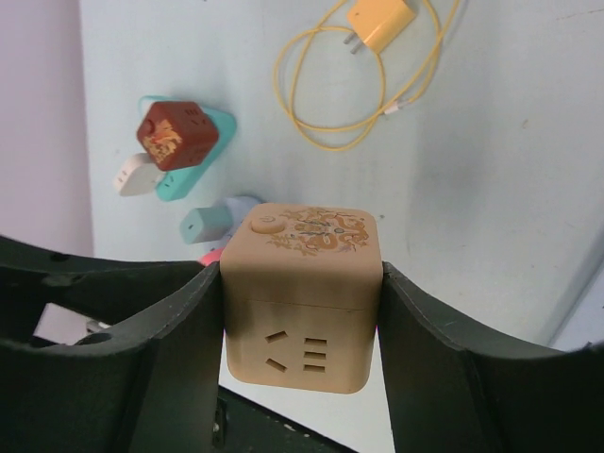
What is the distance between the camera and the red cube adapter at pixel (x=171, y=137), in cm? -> 37.2 centimetres
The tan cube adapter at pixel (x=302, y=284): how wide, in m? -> 0.052 metres
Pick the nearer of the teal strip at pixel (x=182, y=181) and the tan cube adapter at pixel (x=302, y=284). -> the tan cube adapter
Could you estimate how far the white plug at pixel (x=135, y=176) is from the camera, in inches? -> 16.8 inches
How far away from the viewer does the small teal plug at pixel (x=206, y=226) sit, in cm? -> 38.7 centimetres
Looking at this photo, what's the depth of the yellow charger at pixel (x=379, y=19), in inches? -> 11.6 inches
